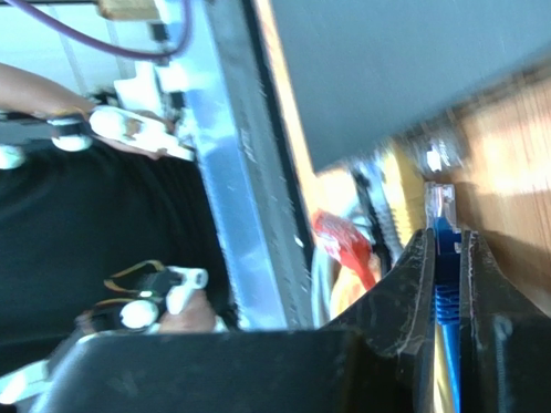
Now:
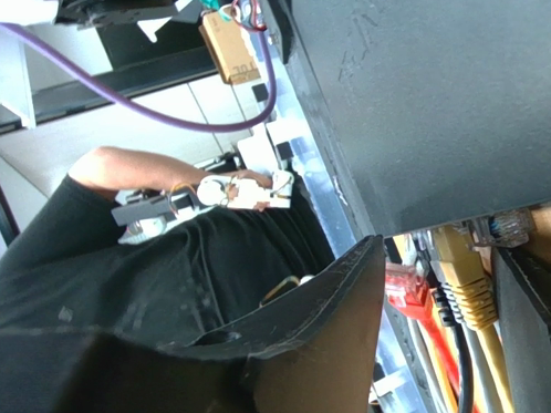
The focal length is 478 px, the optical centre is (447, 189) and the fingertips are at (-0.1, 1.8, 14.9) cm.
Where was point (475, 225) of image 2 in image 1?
[419, 154]
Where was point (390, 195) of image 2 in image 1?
[344, 115]
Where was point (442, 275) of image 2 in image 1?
[383, 201]
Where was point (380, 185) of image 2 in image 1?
[332, 106]
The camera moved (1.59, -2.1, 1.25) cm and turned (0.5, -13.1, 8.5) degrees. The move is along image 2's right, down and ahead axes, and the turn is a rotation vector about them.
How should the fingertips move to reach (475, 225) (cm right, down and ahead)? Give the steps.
In image 1: (419, 154)
Lens distortion: small
With the camera's turn undone = (419, 154) rotated by (-0.5, 13.1, -8.5) degrees = (524, 154)
Parallax in y = 154 − 225 = -71 px
Pixels from centre = 154 − 189 = -35 px
Depth = (focal length × move down − pixels from centre × move ahead) / parallax = (478 × (-2.1) − (-35) × 1.25) / (-71) = (-1003.8 − (-43.75)) / (-71) = -960.05 / (-71) = 13.5 cm
Right of the camera = (x − centre x) × depth / focal length = (475 − 447) × 13.5 / 478 = 0.8 cm
Down from the camera = (y − centre y) × depth / focal length = (225 − 189) × 13.5 / 478 = 1.0 cm
From the fingertips = (right, down, depth) − fingertips = (0.8, 1.0, 13.5) − (-0.1, 1.8, 14.9) = (0.9, -0.8, -1.4) cm
If I closed now, would that point be between the fingertips? maybe
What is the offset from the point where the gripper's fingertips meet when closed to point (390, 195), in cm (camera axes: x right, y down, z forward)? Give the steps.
In image 1: (344, 115)
Lens distortion: small
With the camera's turn undone = (344, 115) rotated by (-0.5, 13.1, -8.5) degrees = (445, 129)
Parallax in y = 129 − 195 = -66 px
Pixels from centre = 129 − 189 = -60 px
Depth = (focal length × move down − pixels from centre × move ahead) / parallax = (478 × (-2.1) − (-60) × 1.25) / (-66) = (-1003.8 − (-75)) / (-66) = -928.8 / (-66) = 14.1 cm
Right of the camera = (x − centre x) × depth / focal length = (390 − 447) × 14.1 / 478 = -1.7 cm
Down from the camera = (y − centre y) × depth / focal length = (195 − 189) × 14.1 / 478 = 0.2 cm
From the fingertips = (right, down, depth) − fingertips = (-1.7, 0.2, 14.1) − (-0.1, 1.8, 14.9) = (-1.6, -1.6, -0.8) cm
If I closed now, would that point be between the fingertips? maybe
